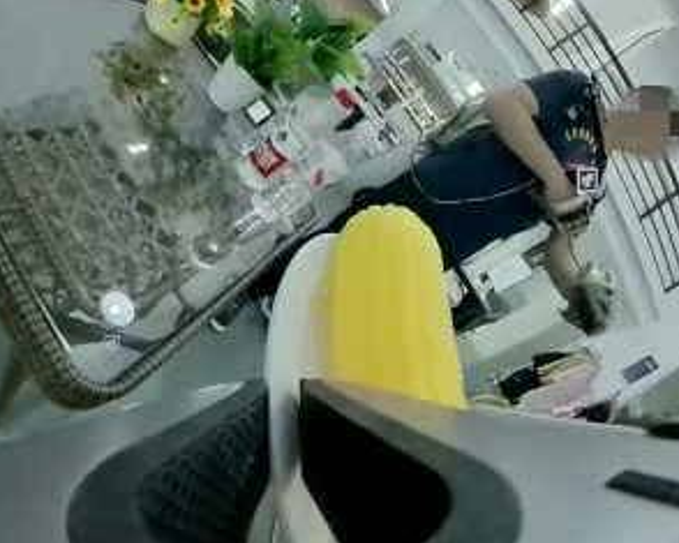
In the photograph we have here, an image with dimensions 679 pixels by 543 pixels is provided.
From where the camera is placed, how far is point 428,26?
379.4 cm

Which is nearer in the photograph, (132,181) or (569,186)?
(132,181)

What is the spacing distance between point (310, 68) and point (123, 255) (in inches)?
17.59

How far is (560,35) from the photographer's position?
3.701m

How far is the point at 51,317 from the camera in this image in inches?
8.33

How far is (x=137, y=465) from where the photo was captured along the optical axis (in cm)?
6.0

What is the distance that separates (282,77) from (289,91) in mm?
29

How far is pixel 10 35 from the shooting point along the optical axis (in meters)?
0.236

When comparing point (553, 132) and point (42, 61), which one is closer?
point (42, 61)

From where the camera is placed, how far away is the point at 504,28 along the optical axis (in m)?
3.617

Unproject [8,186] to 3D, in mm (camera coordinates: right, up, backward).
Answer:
(-280, 63, -209)

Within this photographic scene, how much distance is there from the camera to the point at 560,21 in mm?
3606

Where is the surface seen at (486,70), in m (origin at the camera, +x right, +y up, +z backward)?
(1.967, 2.481, -3.915)

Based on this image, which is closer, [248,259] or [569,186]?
[248,259]

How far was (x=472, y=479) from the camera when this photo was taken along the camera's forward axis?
0.208 ft

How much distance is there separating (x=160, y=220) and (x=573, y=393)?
16.369 ft

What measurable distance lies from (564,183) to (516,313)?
5.519 meters
